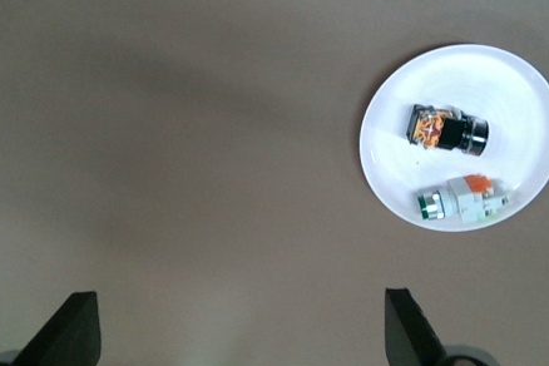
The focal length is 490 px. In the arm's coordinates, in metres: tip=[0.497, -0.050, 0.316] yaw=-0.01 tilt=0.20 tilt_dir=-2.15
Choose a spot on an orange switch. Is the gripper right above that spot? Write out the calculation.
Orange switch: pixel (446, 129)
Where the gripper would land: (295, 91)
Error right in the image ≈ 0.137 m
Error up in the image ≈ -0.027 m
Image right, in the arm's axes = (cos(yaw), sin(yaw)) = (cos(-0.01), sin(-0.01)) = (1.000, -0.010)
Image up, in the arm's axes = (-sin(yaw), cos(yaw)) = (0.010, 1.000)
Move = error right * image right + error up * image up = 0.137 * (1.000, -0.010) + (-0.027) * (0.010, 1.000) = (0.137, -0.028) m
Target = tip + move = (0.497, -0.050) + (0.137, -0.028) = (0.634, -0.078) m
Length of the move = sqrt(0.137^2 + (-0.028)^2) = 0.140 m
Lined up (within 0.02 m)? 0.140 >= 0.02, so no
